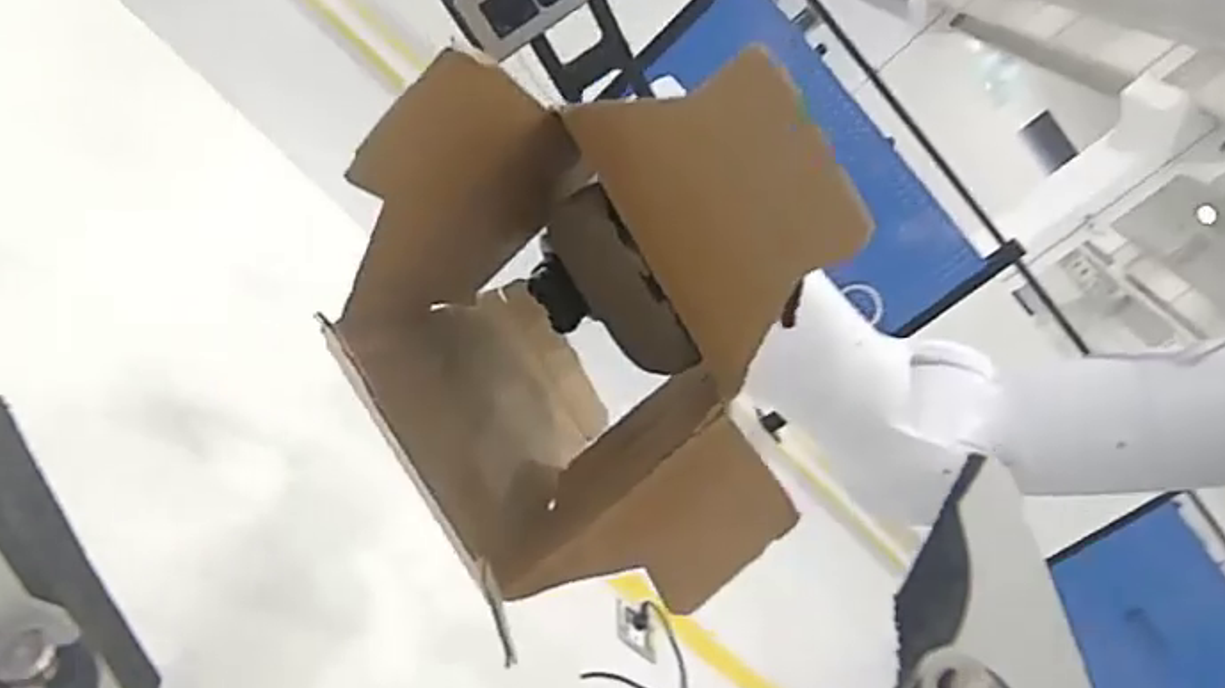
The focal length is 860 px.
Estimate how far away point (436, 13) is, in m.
2.878
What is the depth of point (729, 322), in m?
0.173
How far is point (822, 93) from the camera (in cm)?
286.0
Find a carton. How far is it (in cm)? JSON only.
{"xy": [731, 196], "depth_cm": 15.4}
